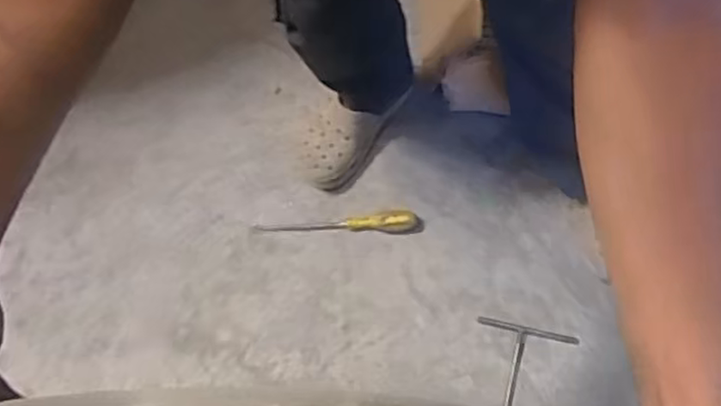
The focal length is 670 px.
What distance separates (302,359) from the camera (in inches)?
44.77

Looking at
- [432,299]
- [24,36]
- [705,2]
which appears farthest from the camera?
[432,299]

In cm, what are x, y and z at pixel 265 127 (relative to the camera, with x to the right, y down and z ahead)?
(-15.8, -13.5, 121.9)

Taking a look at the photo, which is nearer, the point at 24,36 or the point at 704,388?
the point at 704,388

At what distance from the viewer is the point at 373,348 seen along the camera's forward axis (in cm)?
110.6

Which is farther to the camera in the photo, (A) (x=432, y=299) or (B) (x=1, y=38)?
(A) (x=432, y=299)

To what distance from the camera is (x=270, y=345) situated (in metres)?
1.151

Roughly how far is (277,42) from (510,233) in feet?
1.744

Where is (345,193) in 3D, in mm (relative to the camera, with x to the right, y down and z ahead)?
(-19, -18, 1193)

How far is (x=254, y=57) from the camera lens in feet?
3.985

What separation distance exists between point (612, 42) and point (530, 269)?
810 mm

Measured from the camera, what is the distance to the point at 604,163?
0.337 meters

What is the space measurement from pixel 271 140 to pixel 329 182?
0.153 metres

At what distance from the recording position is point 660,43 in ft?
1.002

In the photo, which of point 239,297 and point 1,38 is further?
point 239,297

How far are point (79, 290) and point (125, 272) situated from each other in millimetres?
74

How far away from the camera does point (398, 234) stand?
3.710 ft

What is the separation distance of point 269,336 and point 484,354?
35.0 cm

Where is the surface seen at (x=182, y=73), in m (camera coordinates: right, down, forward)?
(-0.290, -0.221, 1.183)

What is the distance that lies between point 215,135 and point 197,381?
1.330 ft

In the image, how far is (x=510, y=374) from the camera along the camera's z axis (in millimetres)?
1066

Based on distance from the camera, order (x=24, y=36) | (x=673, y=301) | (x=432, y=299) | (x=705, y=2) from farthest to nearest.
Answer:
(x=432, y=299), (x=24, y=36), (x=673, y=301), (x=705, y=2)

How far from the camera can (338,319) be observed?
3.739 feet
